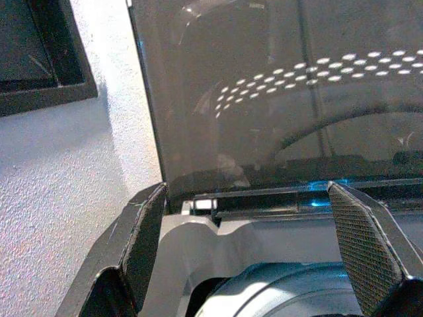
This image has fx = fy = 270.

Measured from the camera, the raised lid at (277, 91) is 28.8 centimetres away.
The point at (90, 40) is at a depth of 41.7 centimetres.
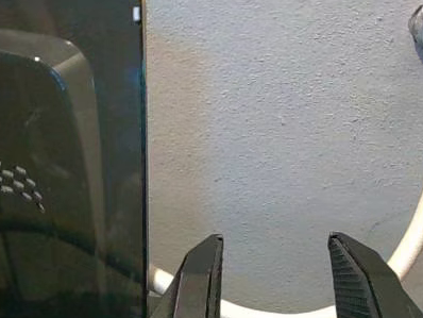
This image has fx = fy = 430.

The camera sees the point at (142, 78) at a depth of 30.7 centimetres.
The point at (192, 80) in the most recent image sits 47.1 centimetres from the camera.
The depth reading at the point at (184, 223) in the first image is 31.8 centimetres.
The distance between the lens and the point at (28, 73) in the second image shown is 30.2 centimetres.
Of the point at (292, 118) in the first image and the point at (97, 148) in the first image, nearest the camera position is the point at (292, 118) in the first image.
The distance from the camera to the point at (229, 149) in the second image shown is 47.4 centimetres.
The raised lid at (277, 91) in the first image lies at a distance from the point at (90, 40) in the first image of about 31.1 centimetres.
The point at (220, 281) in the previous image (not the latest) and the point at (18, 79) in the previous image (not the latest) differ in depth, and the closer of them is the point at (18, 79) in the previous image (not the latest).
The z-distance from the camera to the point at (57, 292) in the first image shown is 32.5 centimetres.
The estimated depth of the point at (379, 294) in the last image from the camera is 7.8 centimetres.
